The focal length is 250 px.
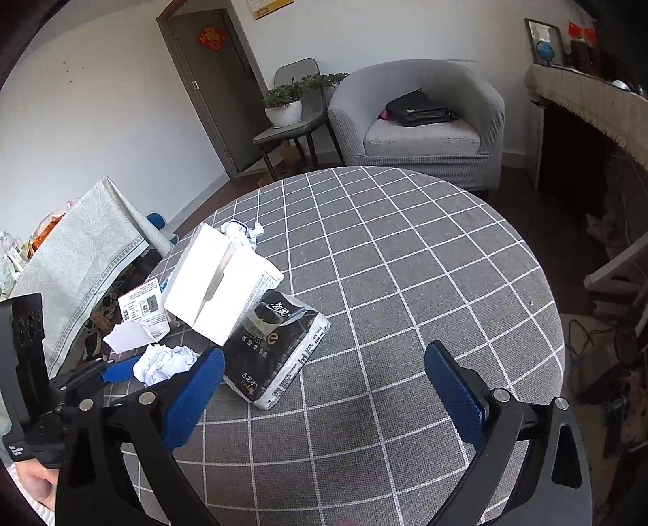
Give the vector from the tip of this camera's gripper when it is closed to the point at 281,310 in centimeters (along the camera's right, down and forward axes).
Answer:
(-2.9, -1.1, 3.6)

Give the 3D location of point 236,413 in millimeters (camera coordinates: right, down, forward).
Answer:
(-60, 98, 146)

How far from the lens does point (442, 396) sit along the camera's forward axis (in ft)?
0.283

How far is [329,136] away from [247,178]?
0.946m

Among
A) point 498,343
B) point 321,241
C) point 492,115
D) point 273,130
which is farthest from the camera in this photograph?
point 273,130

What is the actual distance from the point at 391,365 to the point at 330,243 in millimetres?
136

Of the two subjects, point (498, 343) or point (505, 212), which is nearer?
point (498, 343)

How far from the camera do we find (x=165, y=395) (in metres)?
0.067

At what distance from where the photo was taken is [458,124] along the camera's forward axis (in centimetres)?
80.5

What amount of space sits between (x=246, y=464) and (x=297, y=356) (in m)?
0.083

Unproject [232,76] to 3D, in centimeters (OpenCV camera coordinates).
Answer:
(-96.3, -208.1, 188.6)

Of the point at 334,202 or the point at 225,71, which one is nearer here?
the point at 334,202

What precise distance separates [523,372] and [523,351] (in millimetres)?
14

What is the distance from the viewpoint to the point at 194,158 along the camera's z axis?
1926mm

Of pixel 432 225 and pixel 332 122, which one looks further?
pixel 332 122

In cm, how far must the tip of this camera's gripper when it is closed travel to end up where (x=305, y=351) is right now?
2.7

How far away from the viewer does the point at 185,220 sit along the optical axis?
197.0cm

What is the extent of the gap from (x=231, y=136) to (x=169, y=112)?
2.464 ft

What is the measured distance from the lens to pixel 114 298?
1.349 meters

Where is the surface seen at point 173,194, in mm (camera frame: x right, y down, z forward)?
(-1326, -698, 1837)

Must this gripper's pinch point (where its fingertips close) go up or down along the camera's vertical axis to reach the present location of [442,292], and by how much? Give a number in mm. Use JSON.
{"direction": "up", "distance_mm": 22}

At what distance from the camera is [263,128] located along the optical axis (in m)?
2.448

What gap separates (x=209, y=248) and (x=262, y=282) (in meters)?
0.049

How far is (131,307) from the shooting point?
19.9cm

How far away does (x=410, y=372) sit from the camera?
13.5 centimetres

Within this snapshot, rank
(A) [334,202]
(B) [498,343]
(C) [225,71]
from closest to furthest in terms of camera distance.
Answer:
(B) [498,343], (A) [334,202], (C) [225,71]

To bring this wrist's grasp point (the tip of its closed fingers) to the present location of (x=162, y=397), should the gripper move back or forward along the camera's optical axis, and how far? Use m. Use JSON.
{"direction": "back", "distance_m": 0.064}
